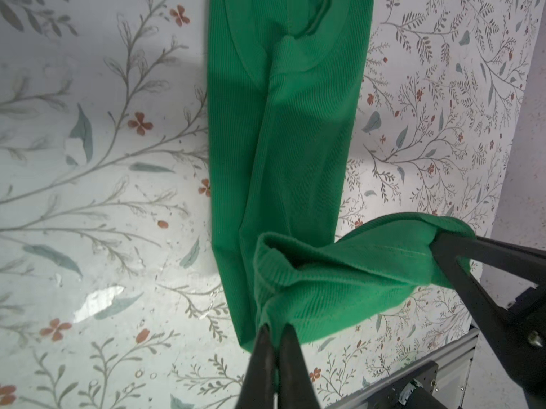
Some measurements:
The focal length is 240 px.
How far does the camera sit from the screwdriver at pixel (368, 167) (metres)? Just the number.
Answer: not visible
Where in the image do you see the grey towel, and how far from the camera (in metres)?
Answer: can't see any grey towel
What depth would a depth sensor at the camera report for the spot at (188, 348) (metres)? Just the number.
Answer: 0.216
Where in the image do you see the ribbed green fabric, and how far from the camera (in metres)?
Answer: (290, 136), 0.216 m
